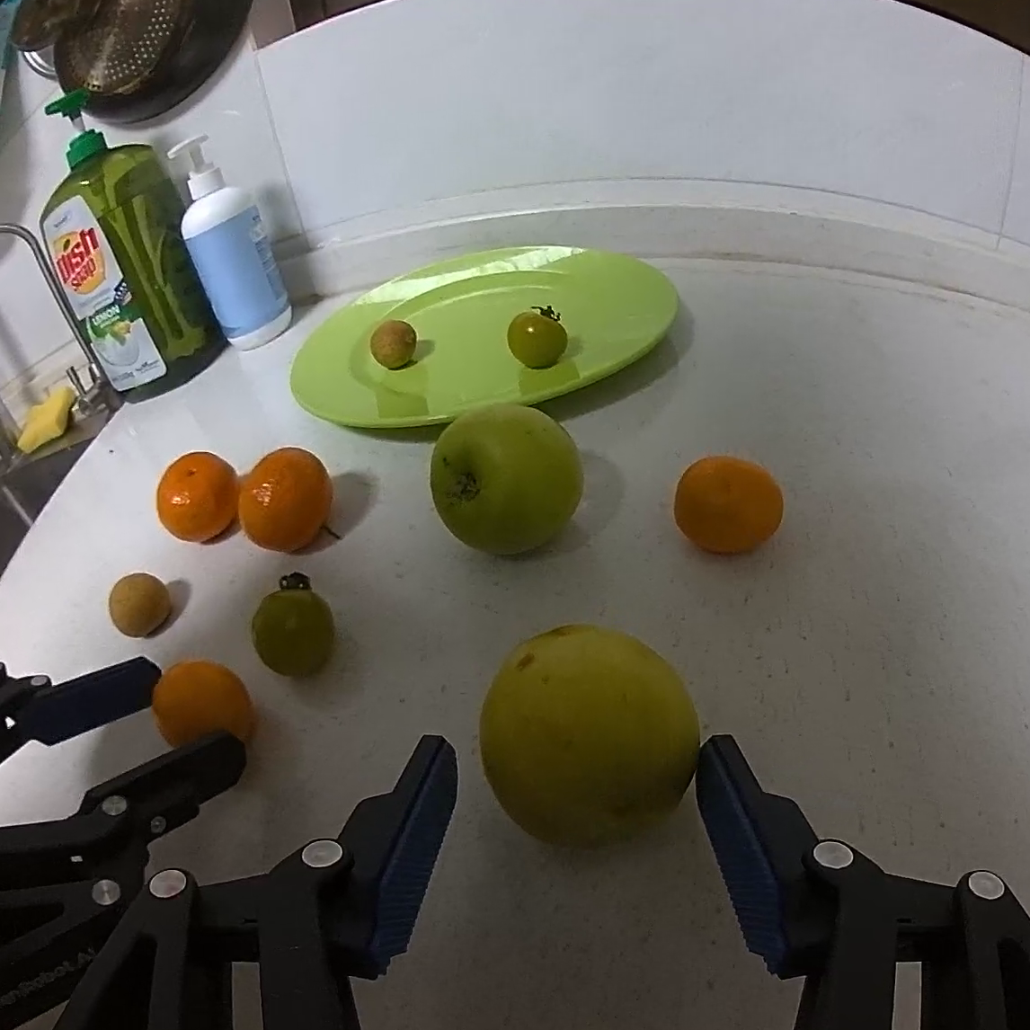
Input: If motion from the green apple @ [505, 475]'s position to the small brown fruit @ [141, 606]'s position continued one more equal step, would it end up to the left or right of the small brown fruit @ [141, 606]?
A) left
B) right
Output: A
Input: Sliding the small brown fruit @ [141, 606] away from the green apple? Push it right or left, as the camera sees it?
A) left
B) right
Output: A
